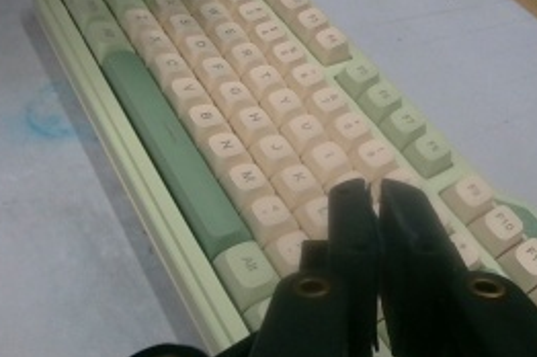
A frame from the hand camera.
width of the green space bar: 1.7 centimetres
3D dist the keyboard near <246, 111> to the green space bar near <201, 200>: 5.2 centimetres
